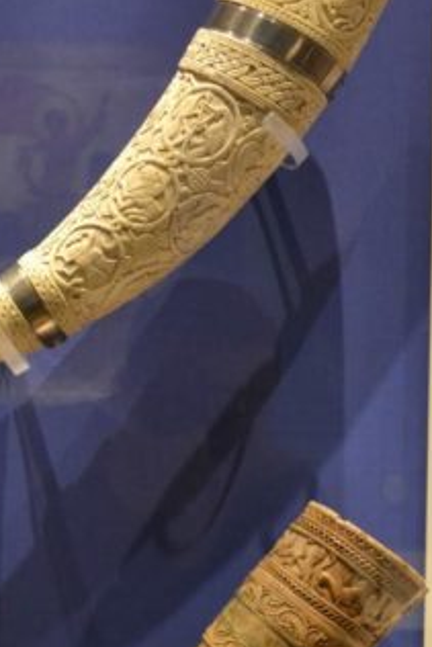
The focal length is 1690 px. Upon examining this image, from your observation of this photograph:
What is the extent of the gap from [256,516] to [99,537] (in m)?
0.28

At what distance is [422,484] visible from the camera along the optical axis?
9.53ft

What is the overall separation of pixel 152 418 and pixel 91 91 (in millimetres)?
574

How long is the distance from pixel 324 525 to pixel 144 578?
0.44 m

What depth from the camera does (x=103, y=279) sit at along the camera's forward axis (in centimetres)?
266

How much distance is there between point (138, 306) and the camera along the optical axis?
2942 millimetres

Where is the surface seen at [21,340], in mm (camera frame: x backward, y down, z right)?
(-2662, 27, -307)

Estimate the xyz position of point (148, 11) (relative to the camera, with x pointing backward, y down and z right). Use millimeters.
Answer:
(-2958, -537, -117)

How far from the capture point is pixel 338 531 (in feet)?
8.48

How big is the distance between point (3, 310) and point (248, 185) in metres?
0.44

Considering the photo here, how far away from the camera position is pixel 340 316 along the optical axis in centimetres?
293

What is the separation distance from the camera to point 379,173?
2.95m

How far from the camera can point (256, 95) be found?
2656 millimetres

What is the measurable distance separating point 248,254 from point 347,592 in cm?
67

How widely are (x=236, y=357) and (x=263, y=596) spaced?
0.49 metres

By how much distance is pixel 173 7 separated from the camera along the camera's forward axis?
296 centimetres

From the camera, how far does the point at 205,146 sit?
267 cm

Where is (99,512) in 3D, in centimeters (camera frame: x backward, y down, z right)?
(-290, 33, -20)
